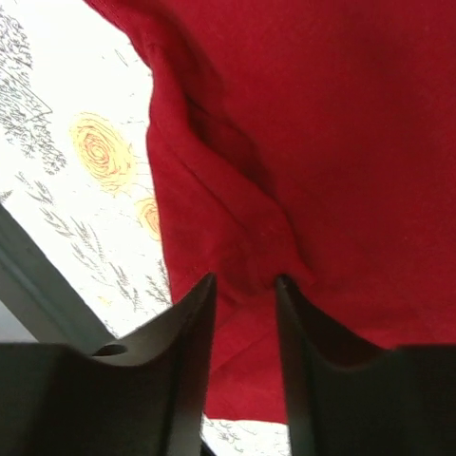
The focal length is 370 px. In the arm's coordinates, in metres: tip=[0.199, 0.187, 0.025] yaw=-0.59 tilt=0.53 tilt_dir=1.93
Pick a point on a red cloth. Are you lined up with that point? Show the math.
Red cloth: at (350, 146)
Going straight down, the gripper lands at: (248, 274)
Offset right in the picture ≈ 0.031 m
Offset up in the picture ≈ 0.057 m
Picture right, in the arm's axes = (cos(yaw), sin(yaw)) = (cos(-0.59), sin(-0.59)) = (0.831, -0.556)
Picture up, in the arm's axes = (-sin(yaw), cos(yaw)) = (0.556, 0.831)
Move = offset right × picture right + offset up × picture up = 0.031 × (0.831, -0.556) + 0.057 × (0.556, 0.831) = (0.057, 0.030) m
New position = tip + move = (0.199, 0.187) + (0.057, 0.030) = (0.256, 0.217) m
Length of the move = √(0.057² + 0.030²) = 0.064 m
Lined up (within 0.02 m)? 0.064 ≥ 0.02, so no
